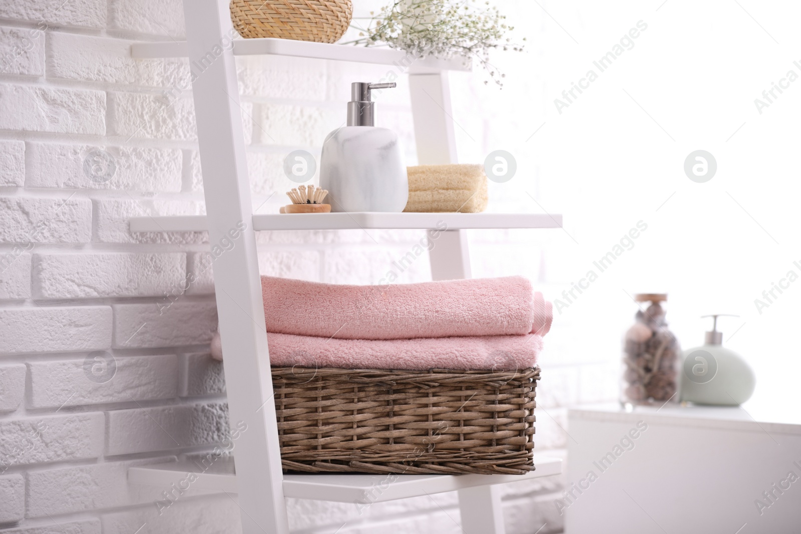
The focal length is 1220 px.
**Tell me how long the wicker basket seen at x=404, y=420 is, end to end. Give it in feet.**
1.0

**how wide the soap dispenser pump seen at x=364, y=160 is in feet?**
0.3

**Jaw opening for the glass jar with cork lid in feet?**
0.3

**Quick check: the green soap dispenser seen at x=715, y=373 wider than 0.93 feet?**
no

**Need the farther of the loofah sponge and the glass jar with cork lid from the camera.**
glass jar with cork lid

